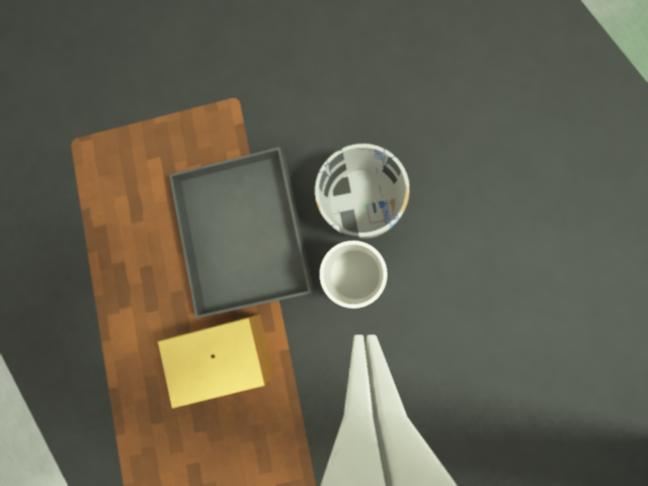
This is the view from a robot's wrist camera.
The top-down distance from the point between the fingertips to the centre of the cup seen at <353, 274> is 1.0 inches.
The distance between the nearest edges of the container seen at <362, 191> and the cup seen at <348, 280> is 0.3 inches.
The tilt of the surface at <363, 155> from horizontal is 87 degrees.
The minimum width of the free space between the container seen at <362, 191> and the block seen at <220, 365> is 5.9 inches.
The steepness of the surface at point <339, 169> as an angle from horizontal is 83 degrees.
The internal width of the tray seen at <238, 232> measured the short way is 5.8 inches.
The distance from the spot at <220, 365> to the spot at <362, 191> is 11.2 inches.
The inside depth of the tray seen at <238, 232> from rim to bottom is 1.1 inches.
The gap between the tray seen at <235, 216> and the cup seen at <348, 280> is 0.9 inches.
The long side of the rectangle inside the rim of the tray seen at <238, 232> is 7.4 inches.
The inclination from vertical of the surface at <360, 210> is 90 degrees.
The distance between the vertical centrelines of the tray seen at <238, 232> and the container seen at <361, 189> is 6.5 inches.
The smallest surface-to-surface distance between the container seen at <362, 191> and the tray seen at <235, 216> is 1.5 inches.
